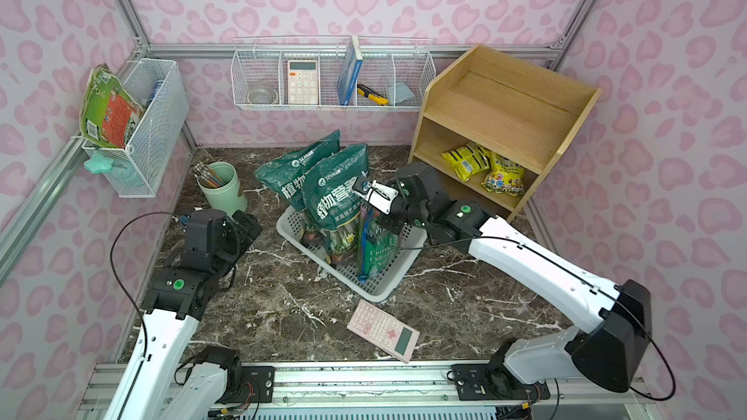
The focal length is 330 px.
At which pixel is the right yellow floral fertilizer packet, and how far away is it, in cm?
(505, 176), 85.1 cm
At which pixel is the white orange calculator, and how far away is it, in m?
(302, 74), 0.955 m
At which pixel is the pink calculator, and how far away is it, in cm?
(386, 332), 80.9 cm
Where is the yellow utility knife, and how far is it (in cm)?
(373, 95), 98.9 cm
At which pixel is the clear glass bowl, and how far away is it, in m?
(256, 96), 0.984 m
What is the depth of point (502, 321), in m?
0.837
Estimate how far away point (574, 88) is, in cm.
81.3
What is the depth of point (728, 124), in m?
0.592
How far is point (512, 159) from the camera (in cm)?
76.1
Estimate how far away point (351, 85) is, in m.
0.909
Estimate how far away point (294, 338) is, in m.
0.813
